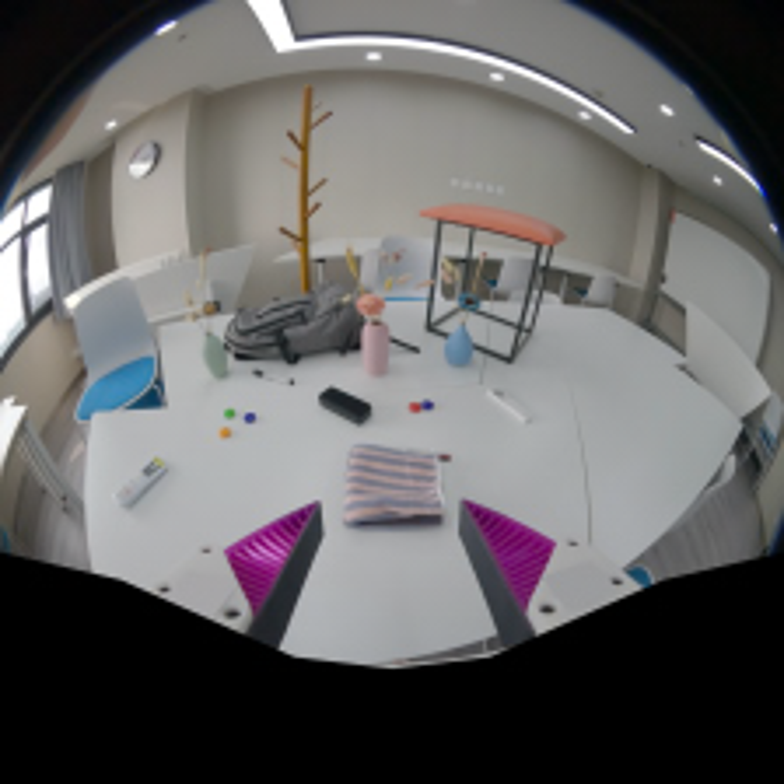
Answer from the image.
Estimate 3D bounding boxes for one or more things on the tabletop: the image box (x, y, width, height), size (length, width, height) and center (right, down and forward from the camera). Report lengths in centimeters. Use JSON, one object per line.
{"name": "striped folded cloth", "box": [343, 444, 101, 81], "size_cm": [17.0, 16.3, 4.5], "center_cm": [0.2, 17.3, 54.5]}

